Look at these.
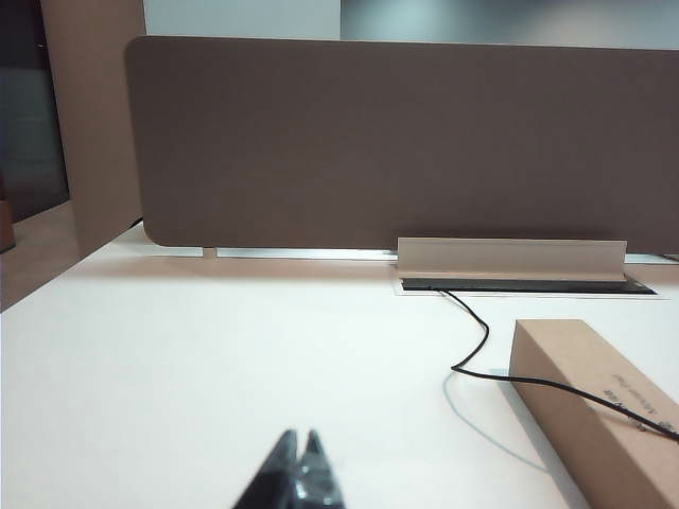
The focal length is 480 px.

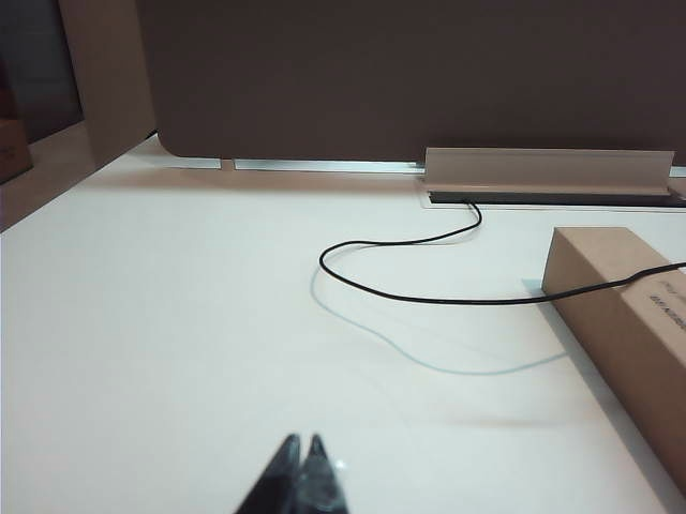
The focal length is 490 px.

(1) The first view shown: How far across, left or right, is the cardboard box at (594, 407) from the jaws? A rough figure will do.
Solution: 18 cm to the right
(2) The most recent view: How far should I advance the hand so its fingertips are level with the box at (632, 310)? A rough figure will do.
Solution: about 20 cm
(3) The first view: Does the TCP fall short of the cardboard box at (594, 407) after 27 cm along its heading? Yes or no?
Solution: no
